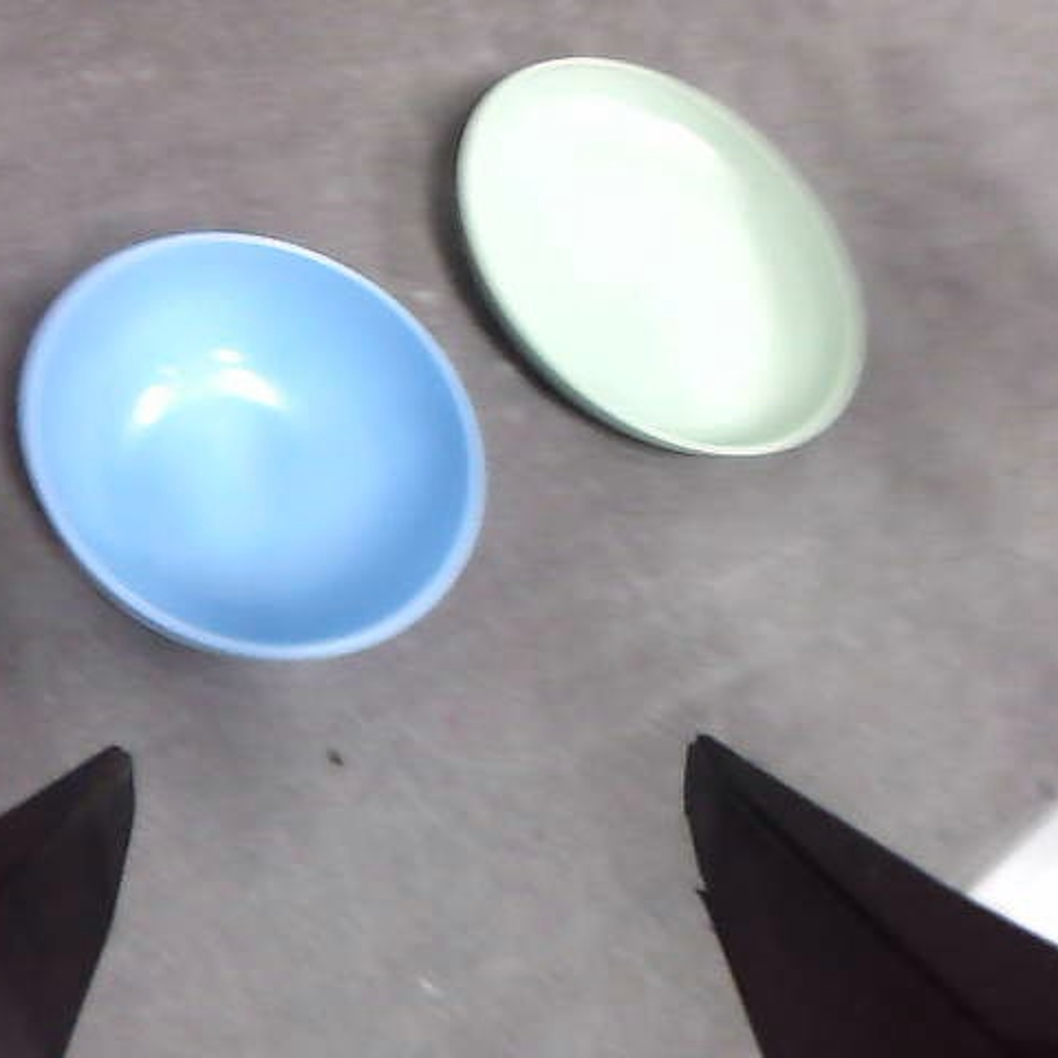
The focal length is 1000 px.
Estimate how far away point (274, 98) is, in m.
0.415
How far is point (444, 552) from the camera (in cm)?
30.7
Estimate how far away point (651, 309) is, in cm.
45.0
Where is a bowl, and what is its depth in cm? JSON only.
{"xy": [254, 441], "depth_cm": 34.0}
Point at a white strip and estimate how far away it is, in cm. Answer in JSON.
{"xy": [1048, 871], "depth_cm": 42.1}
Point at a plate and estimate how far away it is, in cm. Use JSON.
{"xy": [662, 252], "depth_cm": 46.6}
